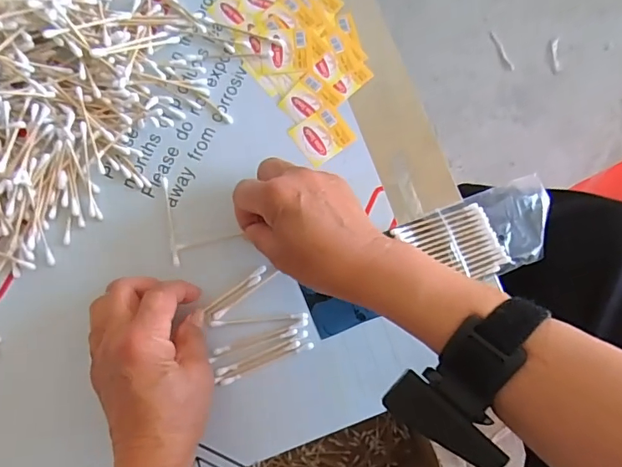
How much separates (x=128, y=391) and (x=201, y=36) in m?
0.287

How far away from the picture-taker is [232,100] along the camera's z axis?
0.389 m

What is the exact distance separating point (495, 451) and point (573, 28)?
0.932m

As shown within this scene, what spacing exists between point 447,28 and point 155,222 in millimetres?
781

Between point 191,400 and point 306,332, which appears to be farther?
point 306,332

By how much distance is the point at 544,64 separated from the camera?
909 mm

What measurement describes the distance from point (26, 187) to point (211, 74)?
168 mm

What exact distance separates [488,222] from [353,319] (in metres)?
0.131

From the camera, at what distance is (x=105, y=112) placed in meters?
0.379

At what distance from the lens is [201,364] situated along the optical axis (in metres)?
0.302

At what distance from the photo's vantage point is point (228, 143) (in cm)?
38.4

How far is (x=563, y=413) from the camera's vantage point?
0.742 ft

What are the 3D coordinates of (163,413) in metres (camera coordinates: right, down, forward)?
(-0.086, 0.104, 0.272)

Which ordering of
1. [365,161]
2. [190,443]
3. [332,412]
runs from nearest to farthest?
[190,443] → [332,412] → [365,161]

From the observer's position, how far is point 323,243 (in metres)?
0.289

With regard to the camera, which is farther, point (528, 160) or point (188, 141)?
point (528, 160)

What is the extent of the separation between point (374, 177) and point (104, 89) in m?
0.231

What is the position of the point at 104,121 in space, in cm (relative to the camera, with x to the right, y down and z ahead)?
(-16.5, -8.9, 37.5)

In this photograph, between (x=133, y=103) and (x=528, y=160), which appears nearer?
(x=133, y=103)

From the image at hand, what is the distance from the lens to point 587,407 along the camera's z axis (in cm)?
22.0

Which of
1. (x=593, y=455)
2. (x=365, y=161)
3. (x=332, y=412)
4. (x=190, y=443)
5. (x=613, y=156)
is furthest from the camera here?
(x=613, y=156)

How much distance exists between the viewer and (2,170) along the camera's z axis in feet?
1.135

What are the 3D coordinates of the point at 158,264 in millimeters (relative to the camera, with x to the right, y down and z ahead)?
(-117, 24, 359)
